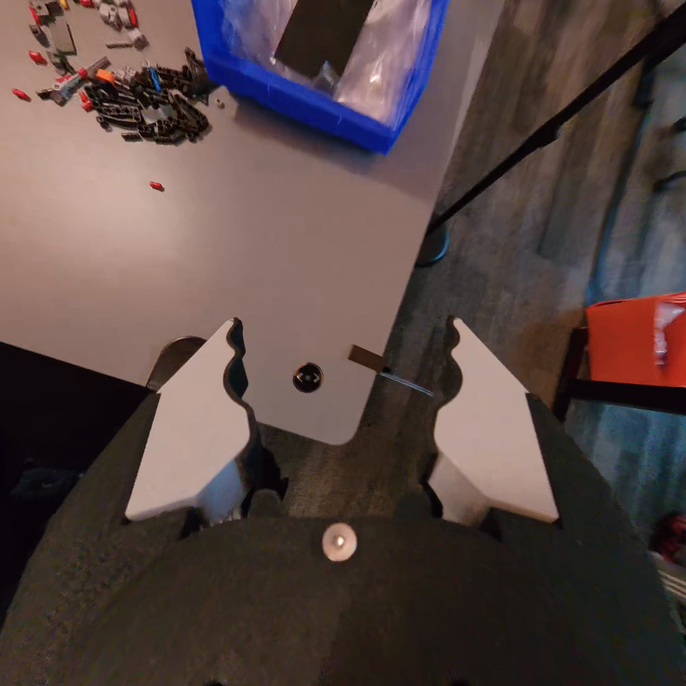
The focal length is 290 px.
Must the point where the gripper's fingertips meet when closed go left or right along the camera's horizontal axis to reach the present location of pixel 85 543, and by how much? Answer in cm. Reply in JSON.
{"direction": "left", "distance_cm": 4.7}

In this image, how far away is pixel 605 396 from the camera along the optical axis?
43.69 inches

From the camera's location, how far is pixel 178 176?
1.020 ft

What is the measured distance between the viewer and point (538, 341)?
4.297 feet

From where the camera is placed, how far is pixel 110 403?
0.407m

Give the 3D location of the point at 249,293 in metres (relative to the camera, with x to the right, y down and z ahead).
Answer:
(-0.105, -0.055, 0.321)

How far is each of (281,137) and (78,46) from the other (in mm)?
214

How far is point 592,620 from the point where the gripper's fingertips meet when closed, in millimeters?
128

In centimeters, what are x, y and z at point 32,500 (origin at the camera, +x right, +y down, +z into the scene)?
(-40.4, 20.5, 37.5)

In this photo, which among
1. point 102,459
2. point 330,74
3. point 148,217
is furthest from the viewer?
point 148,217

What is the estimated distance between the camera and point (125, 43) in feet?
0.994

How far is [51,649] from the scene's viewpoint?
0.041 metres

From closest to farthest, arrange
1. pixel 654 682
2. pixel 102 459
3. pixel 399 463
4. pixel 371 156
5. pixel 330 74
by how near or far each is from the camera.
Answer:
pixel 654 682 → pixel 102 459 → pixel 330 74 → pixel 371 156 → pixel 399 463

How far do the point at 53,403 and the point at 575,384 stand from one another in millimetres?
1620

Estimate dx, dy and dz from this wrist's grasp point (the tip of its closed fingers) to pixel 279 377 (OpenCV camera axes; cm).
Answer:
(-7.2, 5.3, 17.1)

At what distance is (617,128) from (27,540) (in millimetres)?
2519

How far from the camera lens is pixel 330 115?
30.4 centimetres

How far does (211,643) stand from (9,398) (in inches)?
20.21

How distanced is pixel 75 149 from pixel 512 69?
6.121ft

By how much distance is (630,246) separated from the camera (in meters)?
1.450

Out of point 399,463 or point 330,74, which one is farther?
point 399,463

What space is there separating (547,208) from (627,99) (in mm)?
834

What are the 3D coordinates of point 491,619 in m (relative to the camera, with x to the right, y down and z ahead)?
(0.021, 0.040, 0.041)

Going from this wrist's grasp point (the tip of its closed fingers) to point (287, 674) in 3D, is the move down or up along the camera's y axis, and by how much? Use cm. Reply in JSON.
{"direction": "down", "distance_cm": 5.7}

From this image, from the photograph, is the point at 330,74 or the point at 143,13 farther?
the point at 143,13

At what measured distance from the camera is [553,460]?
0.068 m

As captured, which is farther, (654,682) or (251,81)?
(251,81)
